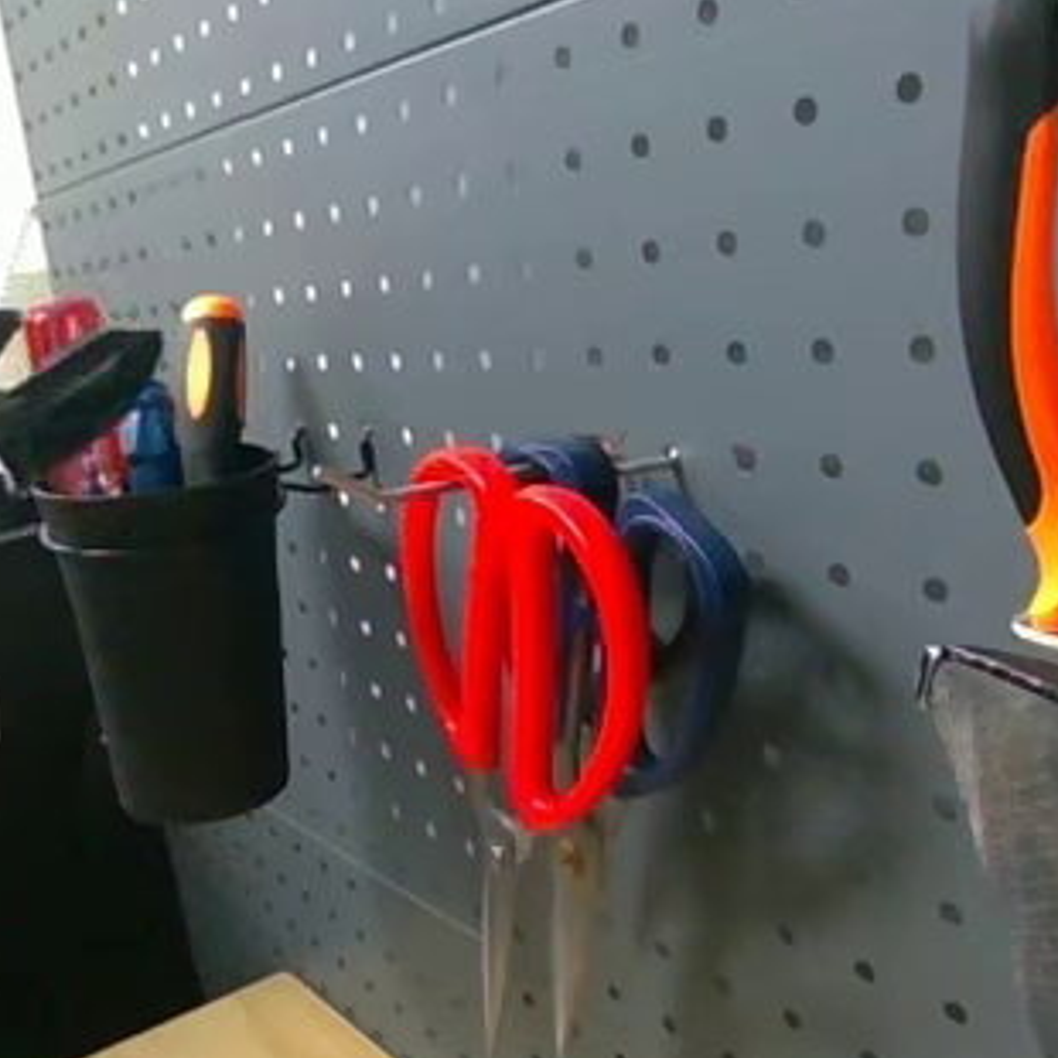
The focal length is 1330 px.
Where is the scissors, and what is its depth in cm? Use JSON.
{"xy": [663, 523], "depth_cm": 30.9}
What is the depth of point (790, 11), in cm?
26.3
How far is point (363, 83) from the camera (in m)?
0.407
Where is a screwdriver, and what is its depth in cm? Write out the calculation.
Pixel: (213, 401)
Edges: (209, 483), (215, 295)
Span in the image = sqrt((215 - 209)**2 + (483 - 295)**2) = 188 px
Actual span ~ 6.6 cm
Depth = focal length * actual span / span in the image = 1330 * 6.6 / 188 = 46.7 cm
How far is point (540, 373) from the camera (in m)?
0.365
